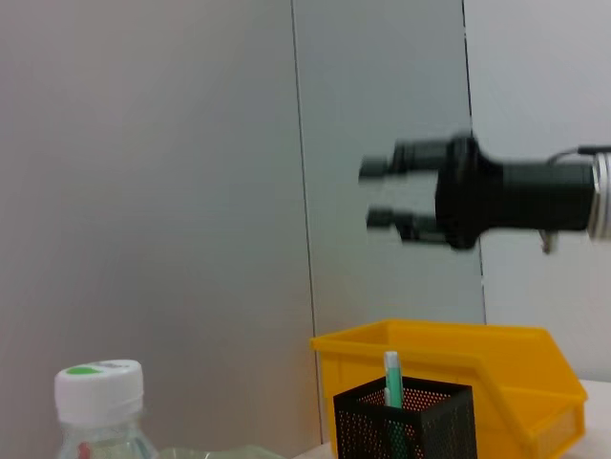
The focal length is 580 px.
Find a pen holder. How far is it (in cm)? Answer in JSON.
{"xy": [433, 426], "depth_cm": 37.6}
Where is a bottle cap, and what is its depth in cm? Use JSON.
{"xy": [98, 394], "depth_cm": 21.1}
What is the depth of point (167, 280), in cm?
50.3
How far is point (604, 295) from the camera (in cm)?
81.9
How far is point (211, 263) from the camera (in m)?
0.538
